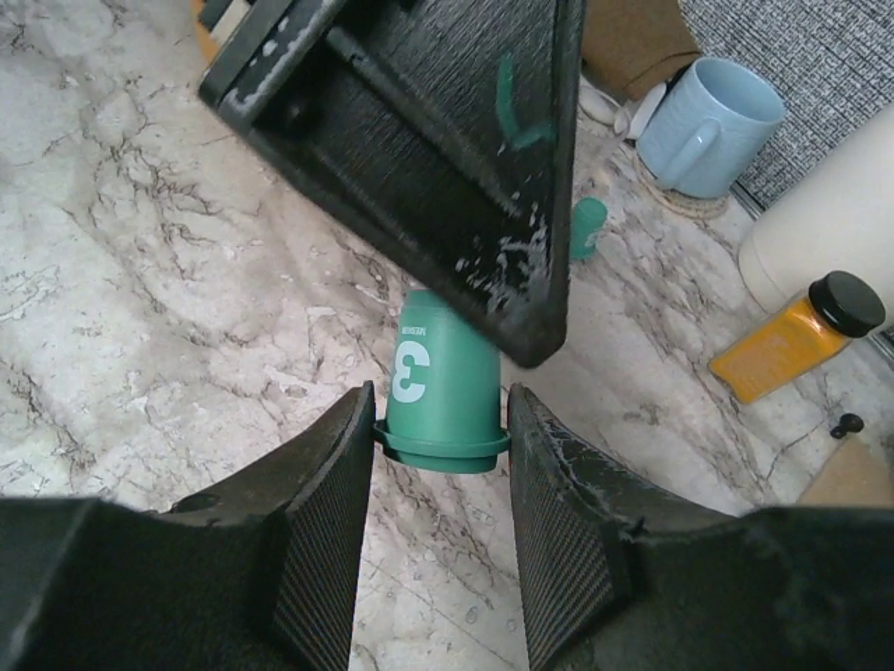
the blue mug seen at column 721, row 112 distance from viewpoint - 0.448 metres
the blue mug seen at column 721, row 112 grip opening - 0.093 metres
